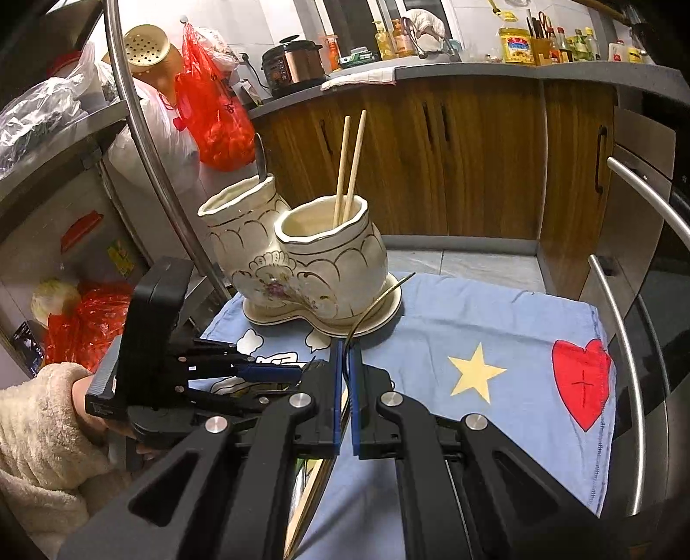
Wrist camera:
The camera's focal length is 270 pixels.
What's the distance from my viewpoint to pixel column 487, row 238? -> ~101.6 centimeters.
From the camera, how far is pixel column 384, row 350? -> ~24.2 centimeters.
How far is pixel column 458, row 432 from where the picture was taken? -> ~6.7 centimeters.
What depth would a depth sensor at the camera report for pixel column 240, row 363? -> ~21.4 centimeters.
